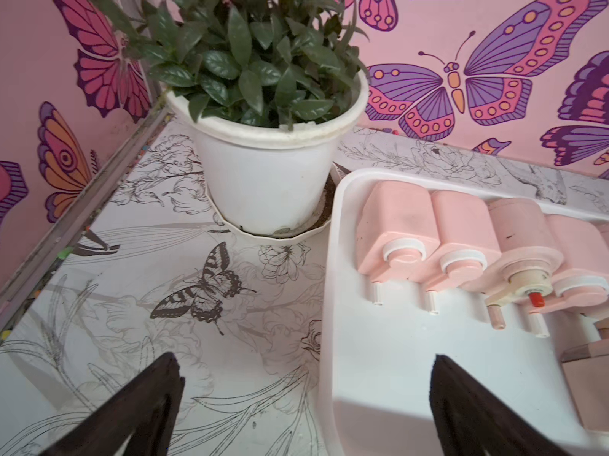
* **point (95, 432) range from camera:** 6.2 centimeters
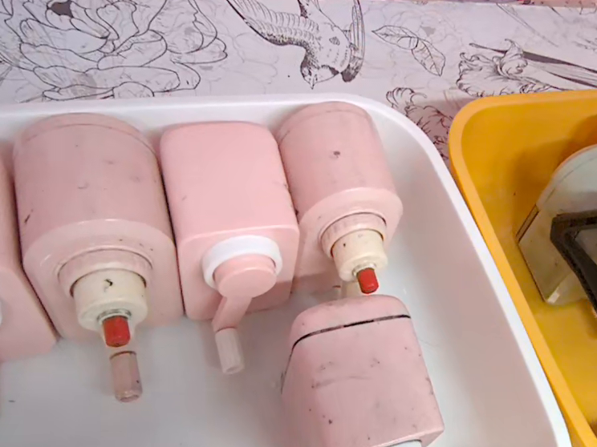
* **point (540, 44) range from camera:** 49.0 centimeters
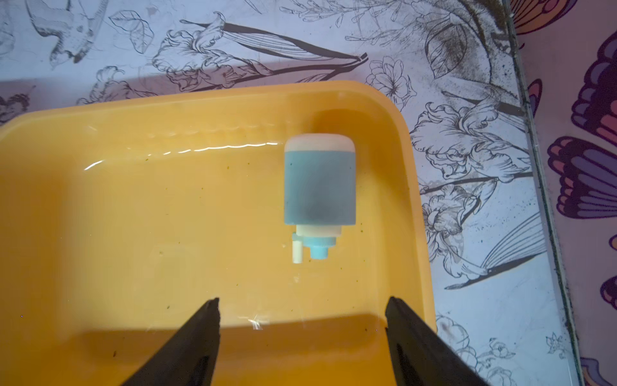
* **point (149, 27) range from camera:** 26.6 centimeters
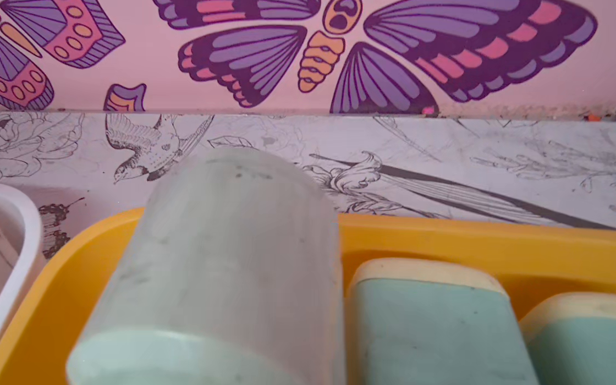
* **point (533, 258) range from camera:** 18.9 centimeters
